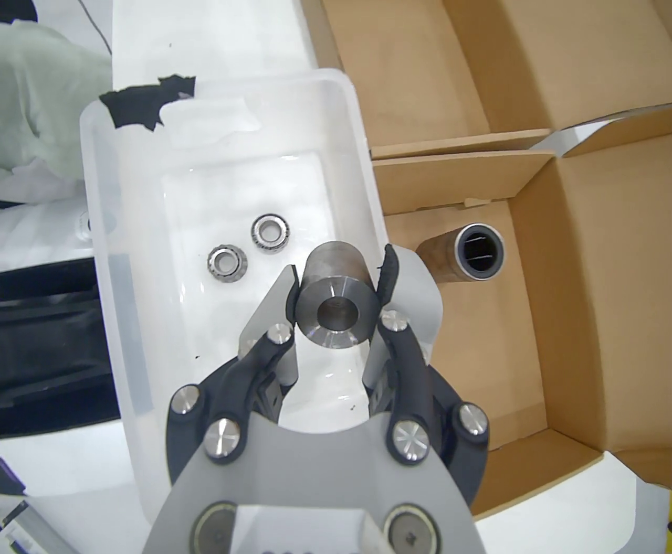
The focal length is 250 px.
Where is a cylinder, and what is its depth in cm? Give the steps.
Pixel: (451, 262)
Endpoints: (453, 229), (471, 280)
Span in the image = sqrt((471 - 453)^2 + (280 - 229)^2) = 54 px
Physical span: about 4.7 cm
Distance = focal length * physical span / span in the image = 250 * 4.7 / 54 = 21.8 cm
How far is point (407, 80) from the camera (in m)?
0.293
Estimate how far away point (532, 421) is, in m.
0.276
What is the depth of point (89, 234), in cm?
43.9
